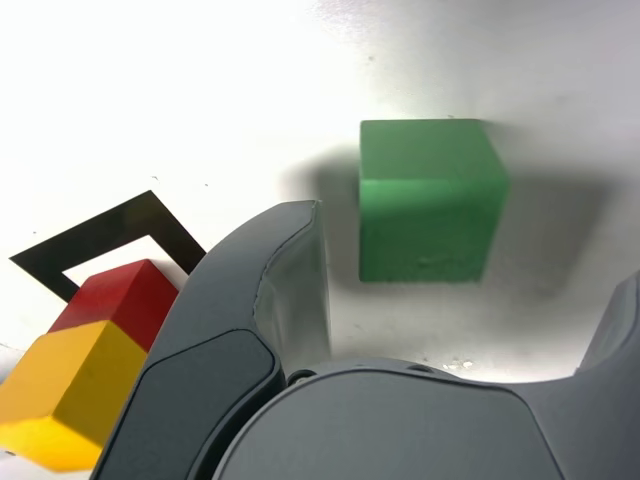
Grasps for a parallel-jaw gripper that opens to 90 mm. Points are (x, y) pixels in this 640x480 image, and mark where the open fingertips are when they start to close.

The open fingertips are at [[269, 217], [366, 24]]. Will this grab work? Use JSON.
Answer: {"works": false, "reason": "slips"}

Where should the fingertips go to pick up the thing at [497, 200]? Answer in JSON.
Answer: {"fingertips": [[310, 182], [517, 192]]}

